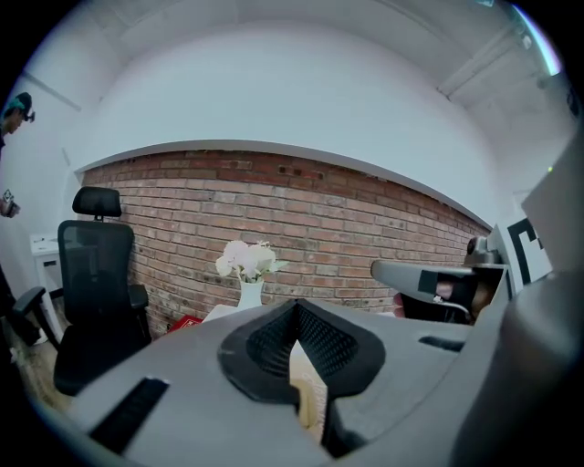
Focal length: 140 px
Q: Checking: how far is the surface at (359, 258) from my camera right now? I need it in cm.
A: 68.8 cm or so.
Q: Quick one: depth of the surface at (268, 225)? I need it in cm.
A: The camera is 65.0 cm from the surface at (268, 225).
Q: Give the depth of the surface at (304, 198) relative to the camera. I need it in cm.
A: 66.1 cm or so.
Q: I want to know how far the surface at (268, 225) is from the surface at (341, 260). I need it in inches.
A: Close to 16.0 in.
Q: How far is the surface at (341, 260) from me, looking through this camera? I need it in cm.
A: Close to 68.0 cm.
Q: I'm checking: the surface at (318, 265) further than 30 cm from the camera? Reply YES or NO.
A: YES
